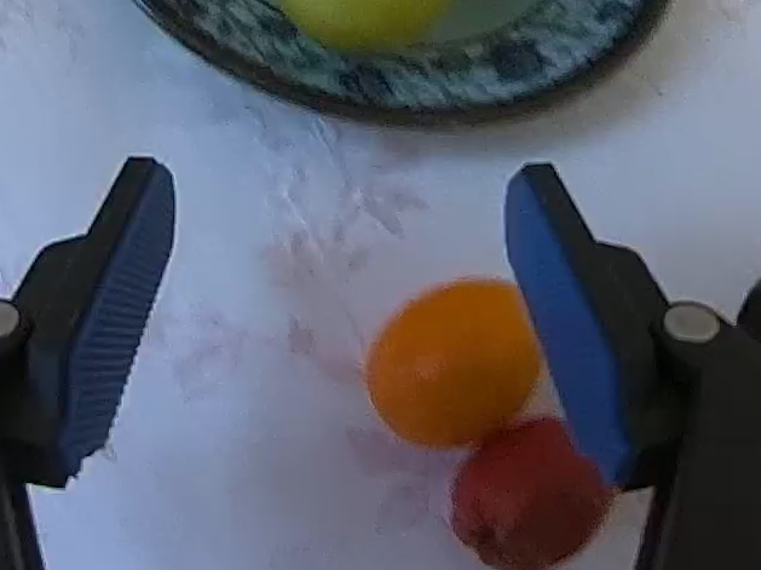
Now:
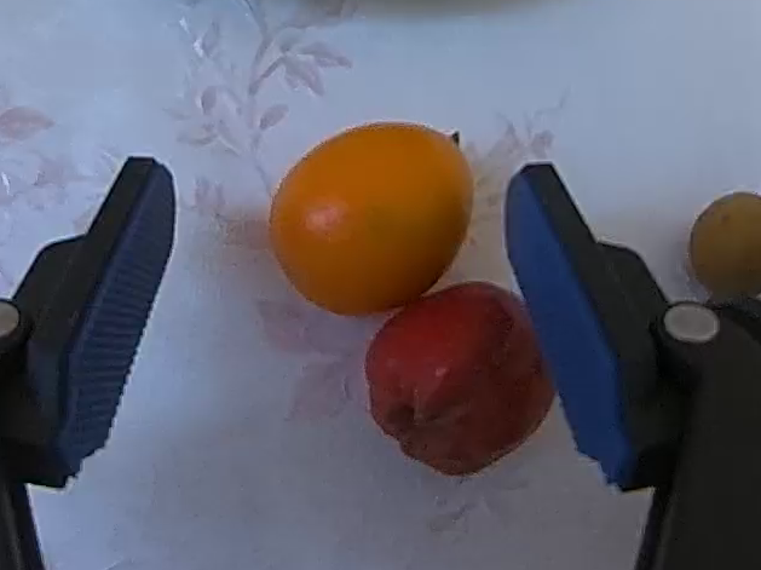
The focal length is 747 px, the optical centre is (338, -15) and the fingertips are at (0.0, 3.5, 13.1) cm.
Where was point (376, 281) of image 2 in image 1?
[465, 422]
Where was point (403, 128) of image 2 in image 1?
[488, 285]
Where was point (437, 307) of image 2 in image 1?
[515, 441]
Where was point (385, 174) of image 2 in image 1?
[475, 332]
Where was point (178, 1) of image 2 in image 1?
[262, 146]
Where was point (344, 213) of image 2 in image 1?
[440, 368]
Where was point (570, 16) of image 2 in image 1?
[626, 149]
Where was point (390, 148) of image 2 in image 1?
[478, 305]
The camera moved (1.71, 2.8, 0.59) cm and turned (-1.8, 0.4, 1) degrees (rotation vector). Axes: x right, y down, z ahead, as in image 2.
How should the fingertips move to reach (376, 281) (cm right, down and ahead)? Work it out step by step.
Same point in image 1: (465, 422)
Lens distortion: too large to triangulate
Estimated depth ≈ 11.3 cm
Right of the camera ≈ 0.6 cm
Down from the camera ≈ 4.7 cm
Offset = (right, down, depth) - fingertips = (0.6, 4.7, 11.3) - (0.0, 3.5, 13.1) = (0.6, 1.2, -1.8) cm
Would closing now pinch that exact spot? yes
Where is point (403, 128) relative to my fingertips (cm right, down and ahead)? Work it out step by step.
Same point in image 1: (488, 285)
Lens distortion: too large to triangulate
Estimated depth ≈ 12.9 cm
Right of the camera = (x - centre x) * depth / focal length = (403 - 338) * 12.9 / 747 = 1.1 cm
Down from the camera = (y - centre y) * depth / focal length = (128 - (-15)) * 12.9 / 747 = 2.5 cm
Offset = (right, down, depth) - fingertips = (1.1, 2.5, 12.9) - (0.0, 3.5, 13.1) = (1.1, -1.0, -0.2) cm
Would closing now pinch that exact spot? yes
